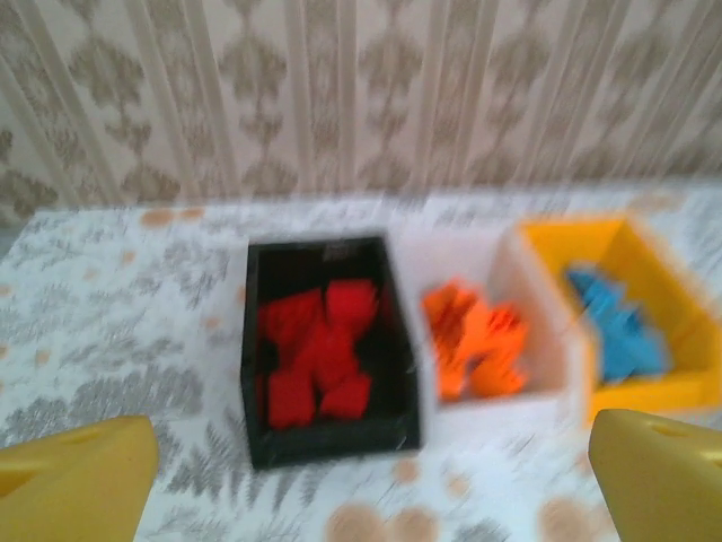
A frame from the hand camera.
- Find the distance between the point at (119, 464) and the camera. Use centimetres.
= 8.1
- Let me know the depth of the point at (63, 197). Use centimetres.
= 51.7
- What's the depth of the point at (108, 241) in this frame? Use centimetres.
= 49.2
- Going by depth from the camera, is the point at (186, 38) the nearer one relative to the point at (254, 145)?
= Yes.
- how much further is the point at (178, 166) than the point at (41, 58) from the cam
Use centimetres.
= 9.7
